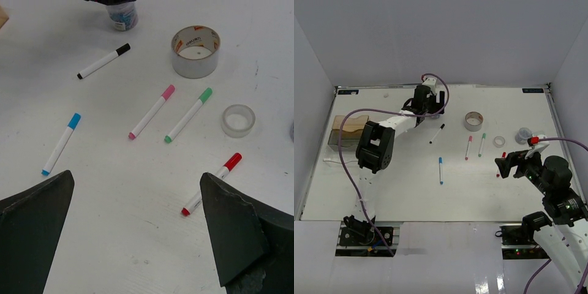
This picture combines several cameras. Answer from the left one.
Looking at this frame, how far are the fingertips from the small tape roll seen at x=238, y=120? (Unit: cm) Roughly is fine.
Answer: 29
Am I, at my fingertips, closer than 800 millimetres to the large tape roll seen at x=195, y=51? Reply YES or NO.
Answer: YES.
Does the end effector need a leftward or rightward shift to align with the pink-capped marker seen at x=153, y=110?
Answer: right
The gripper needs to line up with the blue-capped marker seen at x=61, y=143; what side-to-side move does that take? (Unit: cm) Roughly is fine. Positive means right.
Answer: -14
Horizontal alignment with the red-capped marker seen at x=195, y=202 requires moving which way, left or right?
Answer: right
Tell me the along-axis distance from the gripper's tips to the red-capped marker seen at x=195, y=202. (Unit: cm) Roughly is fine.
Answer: 8
